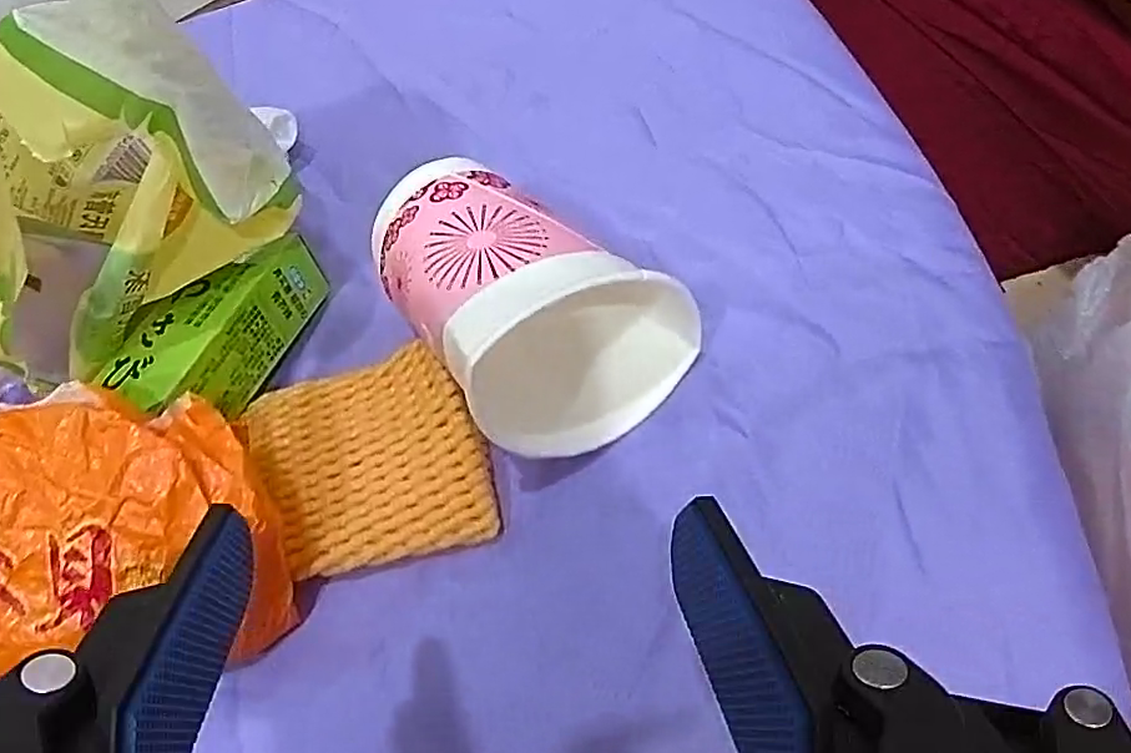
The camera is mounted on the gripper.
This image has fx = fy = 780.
Question: I'd like the real length of the white container located at [565, 344], please. Report lengths in inches.
Answer: 3.9 inches, roughly.

Question: Is it the white container located at [565, 344] or the cardboard box located at [211, 338] that's closer to the camera?
Answer: The nearer one is the white container.

